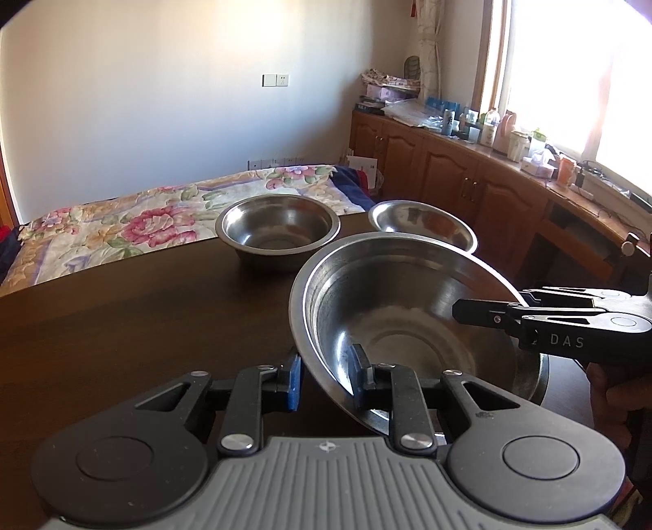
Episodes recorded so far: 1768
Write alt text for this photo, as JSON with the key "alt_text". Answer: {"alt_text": "Black grippers near three shiny metal bowls on a dark table, with a floral cover and a bright window behind."}
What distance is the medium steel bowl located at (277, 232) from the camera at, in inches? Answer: Approx. 13.9 inches
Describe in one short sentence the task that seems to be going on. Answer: Grippers seem to be handling or arranging bowls on a table.
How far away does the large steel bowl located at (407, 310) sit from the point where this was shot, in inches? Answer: Approx. 9.0 inches
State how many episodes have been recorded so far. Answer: 1768 episodes
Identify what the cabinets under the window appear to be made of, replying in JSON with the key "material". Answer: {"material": "wood"}
